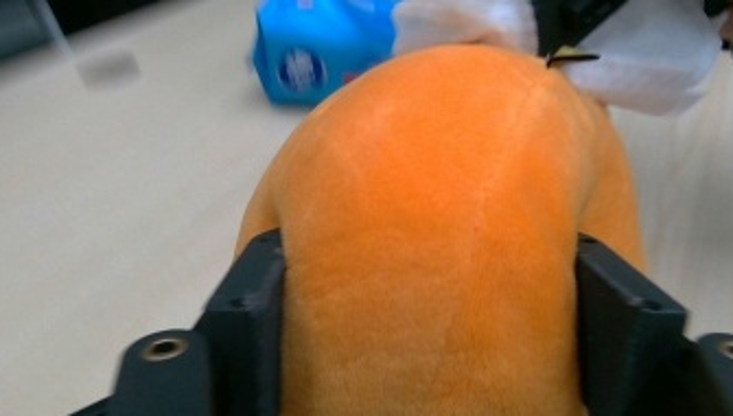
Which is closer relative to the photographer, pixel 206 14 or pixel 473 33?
pixel 473 33

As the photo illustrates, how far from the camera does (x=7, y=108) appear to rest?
38.3 centimetres

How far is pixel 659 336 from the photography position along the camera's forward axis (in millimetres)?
68

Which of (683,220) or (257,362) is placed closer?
(257,362)

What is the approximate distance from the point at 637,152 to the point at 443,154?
0.842ft

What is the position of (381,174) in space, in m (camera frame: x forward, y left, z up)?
(0.085, -0.003, 0.006)

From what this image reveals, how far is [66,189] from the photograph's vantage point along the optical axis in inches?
11.59

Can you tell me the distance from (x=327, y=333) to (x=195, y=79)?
0.374 m

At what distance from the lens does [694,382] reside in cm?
6.3

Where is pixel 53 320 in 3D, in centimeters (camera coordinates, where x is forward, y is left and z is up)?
(21.6, 14.2, -5.1)

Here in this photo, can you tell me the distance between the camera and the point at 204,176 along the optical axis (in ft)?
0.972

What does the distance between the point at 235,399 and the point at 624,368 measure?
0.196ft

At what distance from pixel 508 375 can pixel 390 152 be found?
0.140ft

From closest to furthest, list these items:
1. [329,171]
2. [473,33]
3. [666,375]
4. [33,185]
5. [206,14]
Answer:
1. [666,375]
2. [329,171]
3. [473,33]
4. [33,185]
5. [206,14]

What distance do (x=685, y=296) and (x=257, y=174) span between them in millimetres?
235

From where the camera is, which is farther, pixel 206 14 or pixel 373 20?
pixel 206 14

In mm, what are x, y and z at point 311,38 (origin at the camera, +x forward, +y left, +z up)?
(315, 35, 110)

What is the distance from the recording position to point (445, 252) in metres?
0.077

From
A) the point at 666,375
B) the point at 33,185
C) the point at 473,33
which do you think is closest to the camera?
the point at 666,375

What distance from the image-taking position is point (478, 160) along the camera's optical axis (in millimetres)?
84

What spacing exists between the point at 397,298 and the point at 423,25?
86 millimetres

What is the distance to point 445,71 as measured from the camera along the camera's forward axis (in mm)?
95

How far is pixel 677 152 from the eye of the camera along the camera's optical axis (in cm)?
28.6
